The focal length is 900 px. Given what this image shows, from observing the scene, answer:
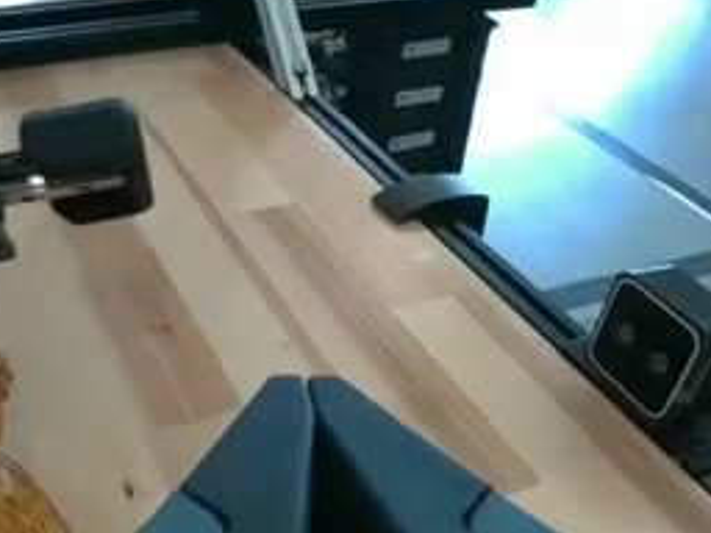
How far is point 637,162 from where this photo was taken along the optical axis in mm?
2340

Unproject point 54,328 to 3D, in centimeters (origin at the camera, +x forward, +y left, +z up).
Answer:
(39.1, 13.6, -2.8)

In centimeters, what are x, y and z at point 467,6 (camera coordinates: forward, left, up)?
(77.3, -9.1, 21.7)

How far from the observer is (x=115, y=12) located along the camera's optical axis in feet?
2.21

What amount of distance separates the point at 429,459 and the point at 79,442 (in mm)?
285

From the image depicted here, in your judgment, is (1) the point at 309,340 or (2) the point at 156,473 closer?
(2) the point at 156,473

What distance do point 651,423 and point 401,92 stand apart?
46.3 cm

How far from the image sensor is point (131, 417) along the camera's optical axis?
0.35 meters

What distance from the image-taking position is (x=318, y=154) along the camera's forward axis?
556mm

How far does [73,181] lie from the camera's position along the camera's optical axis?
301 mm

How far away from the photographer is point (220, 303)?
0.42 metres

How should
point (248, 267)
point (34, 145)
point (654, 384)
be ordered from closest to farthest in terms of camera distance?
point (34, 145), point (654, 384), point (248, 267)

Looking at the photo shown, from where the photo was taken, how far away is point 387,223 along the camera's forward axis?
1.625ft

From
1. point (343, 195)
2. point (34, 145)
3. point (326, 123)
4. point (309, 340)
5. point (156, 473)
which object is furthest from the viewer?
point (326, 123)

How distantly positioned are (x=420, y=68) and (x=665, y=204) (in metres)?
1.55

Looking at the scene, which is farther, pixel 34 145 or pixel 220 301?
pixel 220 301

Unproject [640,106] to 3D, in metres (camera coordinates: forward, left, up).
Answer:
(2.593, -0.765, 0.437)

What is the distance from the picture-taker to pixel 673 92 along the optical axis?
2704 millimetres

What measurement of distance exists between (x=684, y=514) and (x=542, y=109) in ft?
7.58

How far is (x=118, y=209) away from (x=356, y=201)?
0.21 meters

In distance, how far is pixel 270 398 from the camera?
0.321ft

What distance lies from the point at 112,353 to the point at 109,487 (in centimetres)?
7.6
